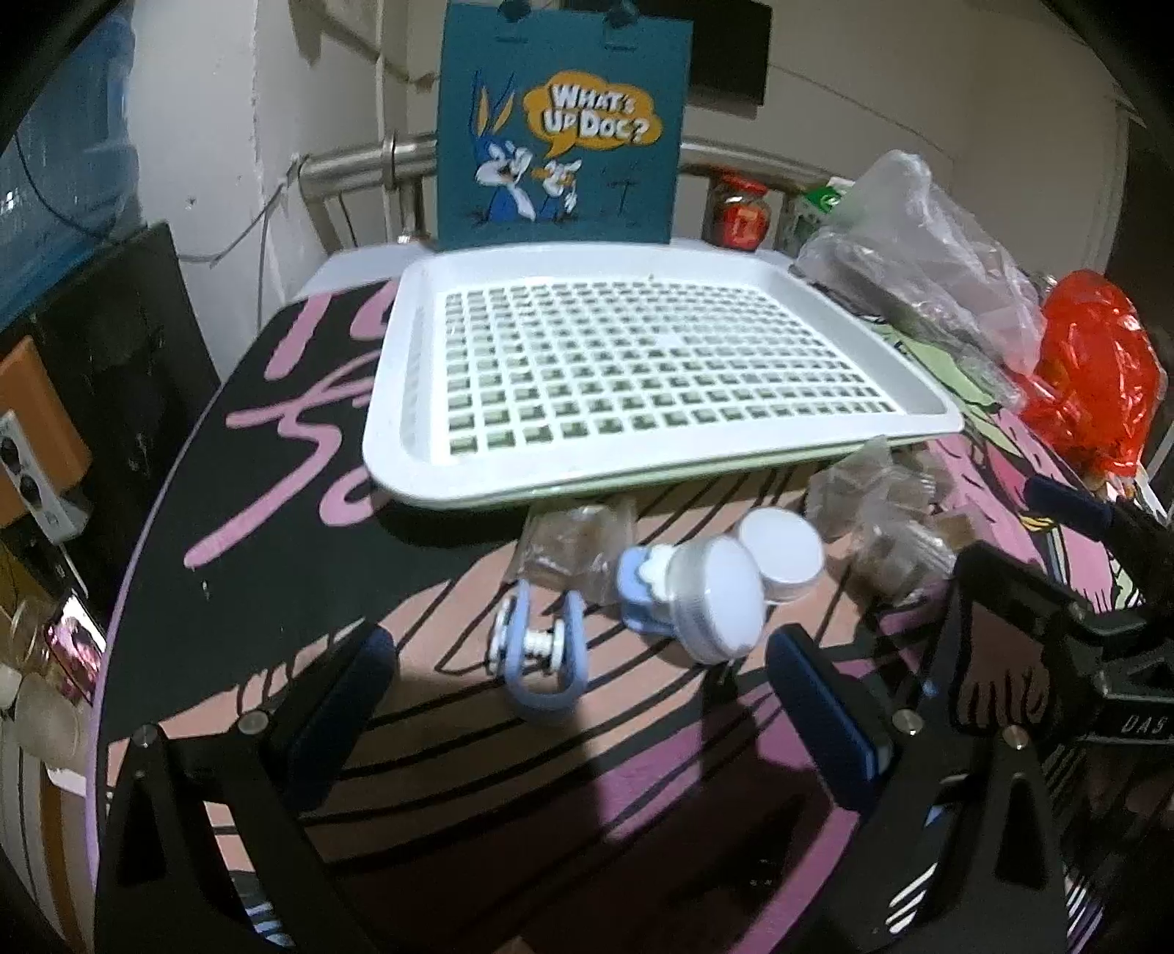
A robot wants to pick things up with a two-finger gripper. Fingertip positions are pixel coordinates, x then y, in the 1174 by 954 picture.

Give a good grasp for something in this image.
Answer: [[463, 644], [624, 674]]

